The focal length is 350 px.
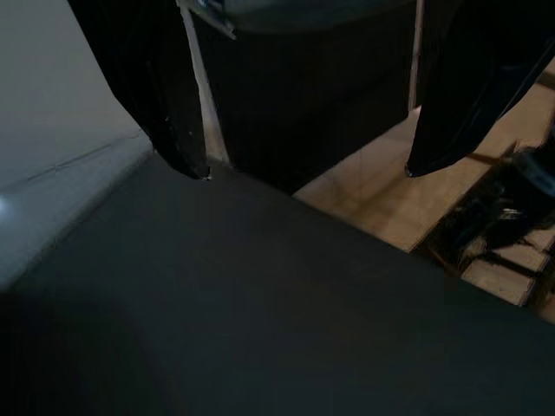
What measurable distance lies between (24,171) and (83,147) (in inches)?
4.42

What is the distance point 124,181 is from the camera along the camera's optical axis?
2.589 ft

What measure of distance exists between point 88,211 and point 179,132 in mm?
775

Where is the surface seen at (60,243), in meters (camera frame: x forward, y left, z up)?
(0.745, 0.476, -0.065)

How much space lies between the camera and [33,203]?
2.206 feet

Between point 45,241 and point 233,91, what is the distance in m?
0.549

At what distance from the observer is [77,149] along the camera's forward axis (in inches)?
27.18

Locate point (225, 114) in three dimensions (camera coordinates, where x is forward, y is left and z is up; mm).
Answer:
(902, 136, 261)

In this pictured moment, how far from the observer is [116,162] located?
754mm

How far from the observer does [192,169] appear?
102 mm

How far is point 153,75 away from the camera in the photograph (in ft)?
0.230

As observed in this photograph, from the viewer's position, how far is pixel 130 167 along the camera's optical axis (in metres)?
0.780

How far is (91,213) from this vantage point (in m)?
0.764

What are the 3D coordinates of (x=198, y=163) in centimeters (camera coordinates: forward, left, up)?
(10.4, 2.4, 1.5)

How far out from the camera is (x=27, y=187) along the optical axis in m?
0.655
